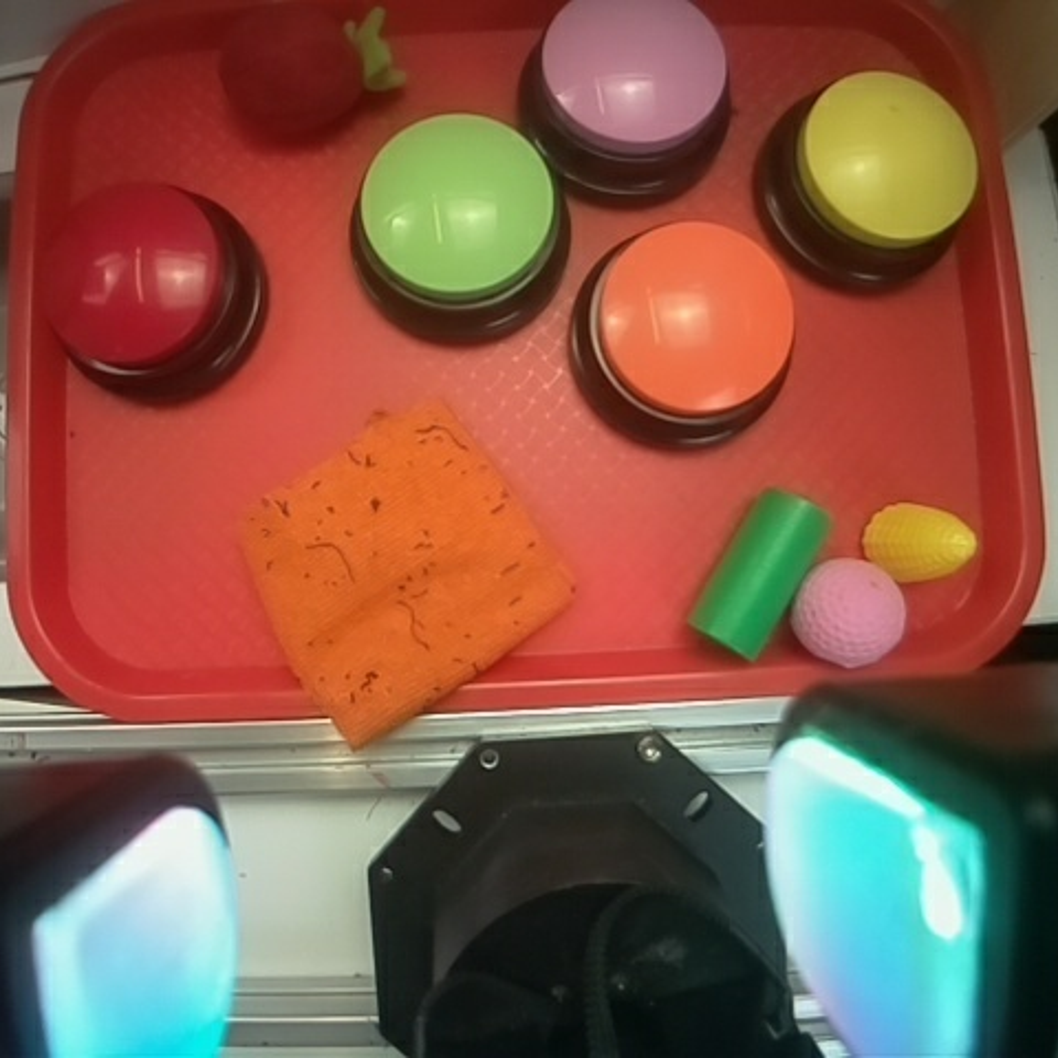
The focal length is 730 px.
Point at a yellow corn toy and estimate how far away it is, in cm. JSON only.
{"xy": [920, 541], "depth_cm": 26.6}
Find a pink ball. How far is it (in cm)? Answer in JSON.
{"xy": [851, 611], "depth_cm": 26.0}
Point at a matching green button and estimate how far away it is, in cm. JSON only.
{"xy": [459, 214], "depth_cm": 26.2}
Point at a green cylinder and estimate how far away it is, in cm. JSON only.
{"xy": [761, 571], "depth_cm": 26.7}
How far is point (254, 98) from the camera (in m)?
0.277
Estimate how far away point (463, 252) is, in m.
0.263
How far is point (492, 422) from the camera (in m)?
0.295
